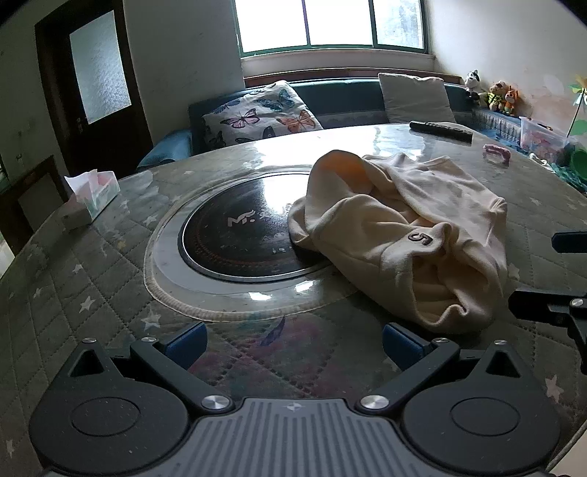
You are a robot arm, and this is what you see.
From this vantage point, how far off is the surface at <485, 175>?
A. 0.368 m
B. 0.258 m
A. 0.368 m
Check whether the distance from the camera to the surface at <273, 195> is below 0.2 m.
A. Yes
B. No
B. No
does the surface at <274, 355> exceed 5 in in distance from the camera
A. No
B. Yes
B. Yes
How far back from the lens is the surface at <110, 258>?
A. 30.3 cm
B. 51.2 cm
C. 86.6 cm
A. 30.3 cm
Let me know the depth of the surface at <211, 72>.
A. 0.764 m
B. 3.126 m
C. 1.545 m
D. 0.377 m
C. 1.545 m
